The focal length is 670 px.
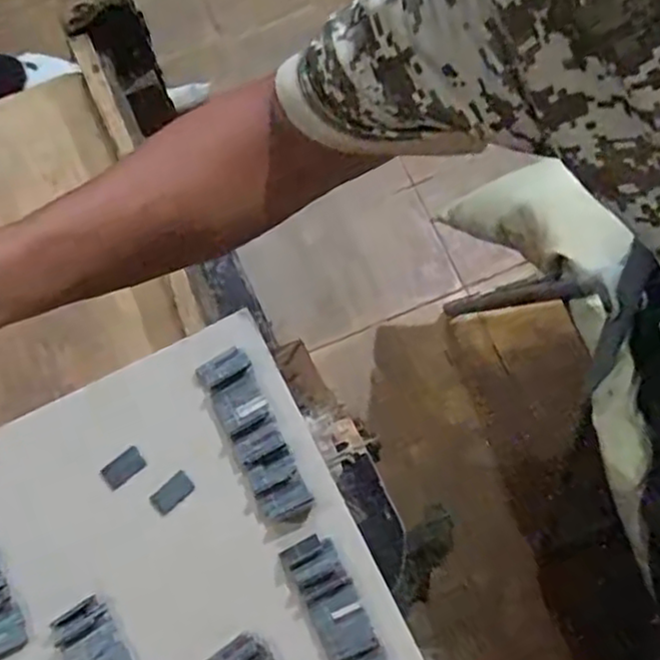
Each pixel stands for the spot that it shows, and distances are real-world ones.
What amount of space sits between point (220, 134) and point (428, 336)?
749mm

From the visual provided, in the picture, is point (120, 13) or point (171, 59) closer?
point (120, 13)

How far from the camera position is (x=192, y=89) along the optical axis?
1.18 metres

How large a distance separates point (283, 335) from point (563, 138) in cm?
76.1

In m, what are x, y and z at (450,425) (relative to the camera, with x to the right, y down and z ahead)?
(0.187, 0.148, 1.050)

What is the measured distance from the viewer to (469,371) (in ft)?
3.54

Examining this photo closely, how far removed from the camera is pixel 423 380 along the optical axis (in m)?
1.07

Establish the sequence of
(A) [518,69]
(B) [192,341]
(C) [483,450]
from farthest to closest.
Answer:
(C) [483,450] > (B) [192,341] > (A) [518,69]

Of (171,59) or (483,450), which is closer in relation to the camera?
(483,450)

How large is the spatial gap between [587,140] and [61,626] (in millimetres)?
324

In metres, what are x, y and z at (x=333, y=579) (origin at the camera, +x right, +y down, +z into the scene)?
(0.001, 0.113, 0.306)

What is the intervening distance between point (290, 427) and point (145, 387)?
0.07 metres

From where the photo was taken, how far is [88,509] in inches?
12.40

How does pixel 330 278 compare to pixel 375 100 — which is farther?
pixel 330 278

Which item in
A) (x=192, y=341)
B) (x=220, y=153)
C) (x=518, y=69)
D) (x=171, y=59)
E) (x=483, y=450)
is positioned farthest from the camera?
(x=171, y=59)

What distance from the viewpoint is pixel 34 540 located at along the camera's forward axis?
0.31 meters

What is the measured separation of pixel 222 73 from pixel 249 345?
1.02m

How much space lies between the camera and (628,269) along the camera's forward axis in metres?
0.49

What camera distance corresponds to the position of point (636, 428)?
1.919 feet

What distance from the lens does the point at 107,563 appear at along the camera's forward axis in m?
0.31

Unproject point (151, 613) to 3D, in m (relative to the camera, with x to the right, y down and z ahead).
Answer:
(-0.081, 0.129, 0.307)

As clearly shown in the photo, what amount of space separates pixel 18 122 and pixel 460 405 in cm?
73.5

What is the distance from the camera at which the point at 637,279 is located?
492 millimetres
